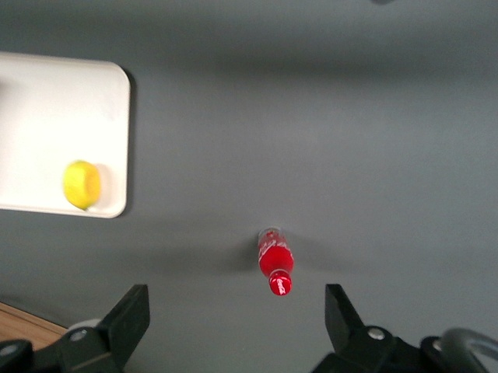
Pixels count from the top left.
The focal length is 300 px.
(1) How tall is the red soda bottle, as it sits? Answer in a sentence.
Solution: Its top is 190 mm up.
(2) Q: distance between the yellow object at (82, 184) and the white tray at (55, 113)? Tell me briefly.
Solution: roughly 144 mm
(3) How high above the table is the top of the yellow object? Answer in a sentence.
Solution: Its top is 52 mm up.
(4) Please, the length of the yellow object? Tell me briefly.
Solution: 81 mm or so.
